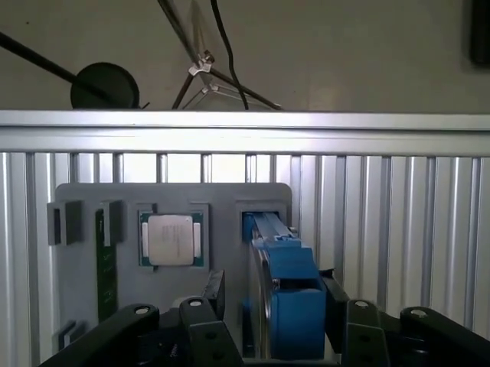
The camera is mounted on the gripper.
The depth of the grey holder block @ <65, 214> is 0.24m.
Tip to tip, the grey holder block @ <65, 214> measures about 0.04m.
